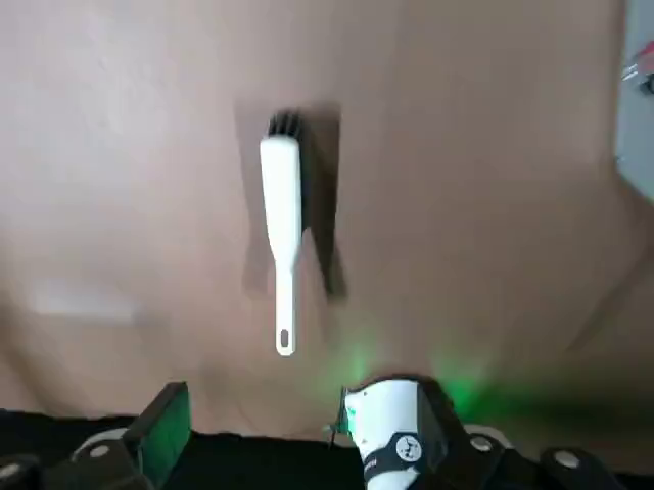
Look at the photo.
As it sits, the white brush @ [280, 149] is 7.8 cm tall.
